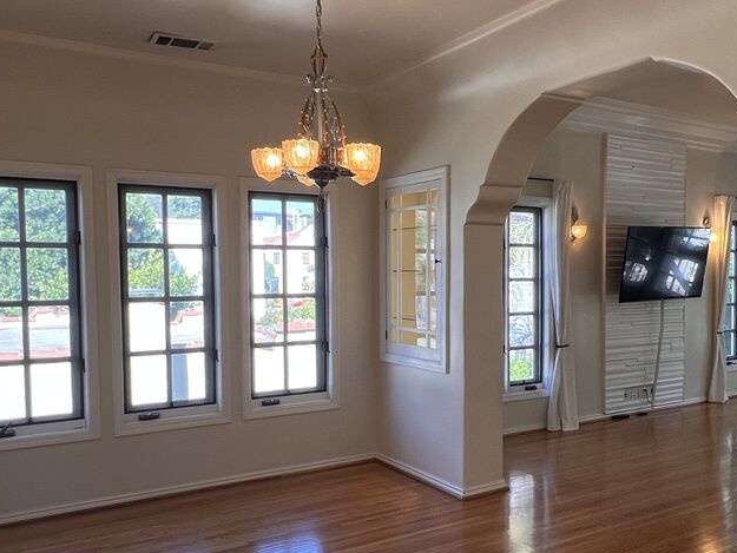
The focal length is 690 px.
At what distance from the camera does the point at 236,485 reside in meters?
5.25

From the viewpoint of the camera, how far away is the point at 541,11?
12.4 feet

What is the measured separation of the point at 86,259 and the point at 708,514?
448 centimetres

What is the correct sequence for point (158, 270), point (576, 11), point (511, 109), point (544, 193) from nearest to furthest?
point (576, 11), point (511, 109), point (158, 270), point (544, 193)

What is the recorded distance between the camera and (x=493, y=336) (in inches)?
193

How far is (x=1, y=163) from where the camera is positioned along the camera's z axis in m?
4.57

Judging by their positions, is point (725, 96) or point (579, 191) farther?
point (579, 191)

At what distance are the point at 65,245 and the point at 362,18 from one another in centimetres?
248

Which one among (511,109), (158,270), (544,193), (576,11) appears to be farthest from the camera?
(544,193)

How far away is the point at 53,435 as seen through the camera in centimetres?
471

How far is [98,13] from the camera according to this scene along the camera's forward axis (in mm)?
4138

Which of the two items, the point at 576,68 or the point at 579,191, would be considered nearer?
the point at 576,68

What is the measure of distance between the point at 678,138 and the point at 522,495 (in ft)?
15.5

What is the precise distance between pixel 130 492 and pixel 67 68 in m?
2.89

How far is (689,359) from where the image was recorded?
7.82 m

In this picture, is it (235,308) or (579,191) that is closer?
(235,308)

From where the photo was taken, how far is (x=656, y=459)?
223 inches

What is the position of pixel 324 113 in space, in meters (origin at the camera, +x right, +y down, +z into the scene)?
(-0.18, -0.68, 2.96)

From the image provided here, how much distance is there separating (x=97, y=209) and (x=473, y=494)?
10.7 ft

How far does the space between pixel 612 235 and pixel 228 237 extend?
4128mm

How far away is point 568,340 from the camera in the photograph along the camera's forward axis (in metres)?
6.79

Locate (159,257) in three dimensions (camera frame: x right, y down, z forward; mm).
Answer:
(-1493, -129, 5126)

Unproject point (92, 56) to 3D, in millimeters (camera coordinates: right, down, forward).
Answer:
(-1814, -1451, 4816)
